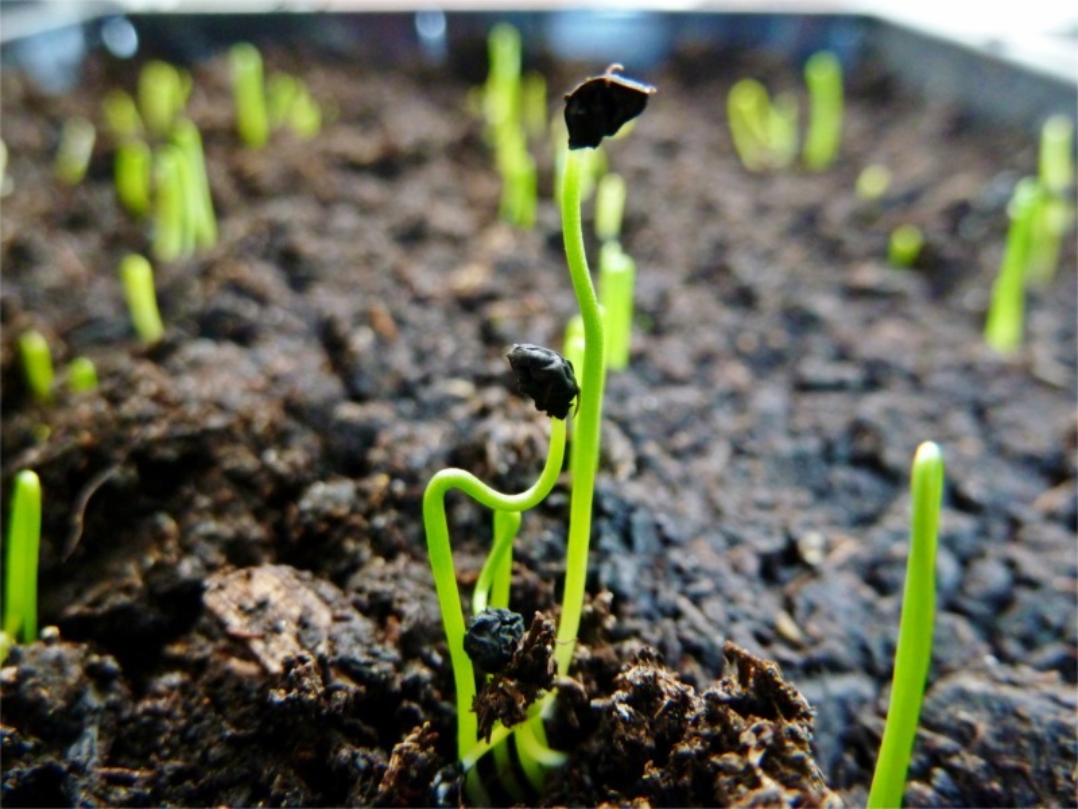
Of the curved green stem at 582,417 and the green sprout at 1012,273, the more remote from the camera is the green sprout.
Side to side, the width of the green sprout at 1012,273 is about 0.3 centimetres.
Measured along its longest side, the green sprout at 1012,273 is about 2.1 centimetres.
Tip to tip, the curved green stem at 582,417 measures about 3.5 centimetres.
